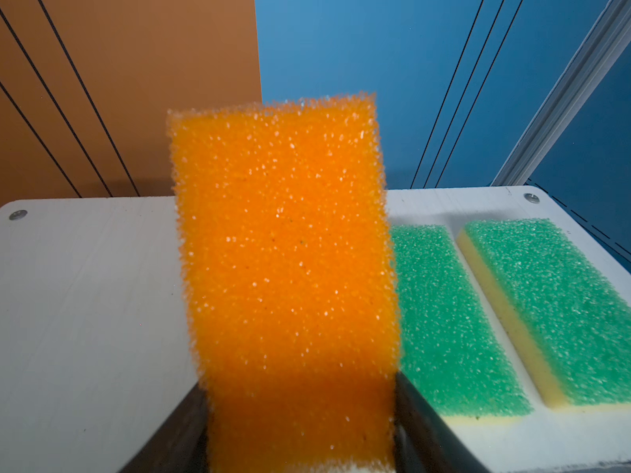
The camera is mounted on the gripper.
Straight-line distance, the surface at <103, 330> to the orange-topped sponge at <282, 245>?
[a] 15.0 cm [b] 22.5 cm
a
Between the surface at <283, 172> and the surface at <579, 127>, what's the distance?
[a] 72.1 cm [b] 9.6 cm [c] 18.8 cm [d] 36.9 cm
a
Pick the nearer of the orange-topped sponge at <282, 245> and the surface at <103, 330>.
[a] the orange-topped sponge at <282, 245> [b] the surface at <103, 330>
a
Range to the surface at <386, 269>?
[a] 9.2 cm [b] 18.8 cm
a
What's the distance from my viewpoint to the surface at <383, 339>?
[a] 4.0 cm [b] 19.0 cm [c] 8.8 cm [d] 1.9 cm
c
